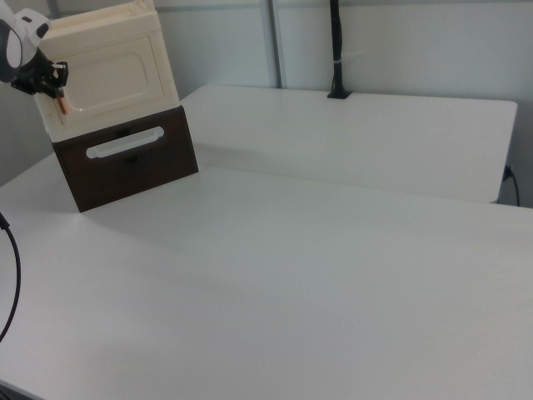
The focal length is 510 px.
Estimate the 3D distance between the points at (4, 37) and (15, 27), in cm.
8.1
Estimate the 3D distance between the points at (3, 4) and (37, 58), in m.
0.141
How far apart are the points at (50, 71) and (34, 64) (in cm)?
6.0
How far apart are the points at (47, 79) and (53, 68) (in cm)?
3.3
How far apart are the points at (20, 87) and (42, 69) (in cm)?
9.9
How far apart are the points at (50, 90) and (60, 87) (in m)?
0.032
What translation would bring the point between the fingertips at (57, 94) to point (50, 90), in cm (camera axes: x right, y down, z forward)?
-1.0, -0.6, -2.0
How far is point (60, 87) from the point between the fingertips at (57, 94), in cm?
3.9
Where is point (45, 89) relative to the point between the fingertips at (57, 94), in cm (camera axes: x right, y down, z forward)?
-1.0, -0.2, -4.8
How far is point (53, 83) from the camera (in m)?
1.158
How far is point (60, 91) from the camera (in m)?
1.207
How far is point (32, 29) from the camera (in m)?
1.023
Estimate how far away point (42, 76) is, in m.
1.121
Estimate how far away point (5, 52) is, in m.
0.904
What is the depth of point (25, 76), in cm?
108.1
